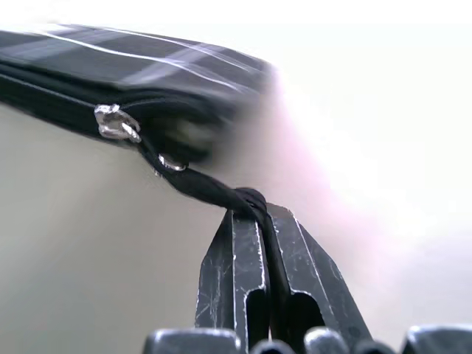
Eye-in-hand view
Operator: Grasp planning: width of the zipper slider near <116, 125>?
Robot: 0.5 in.
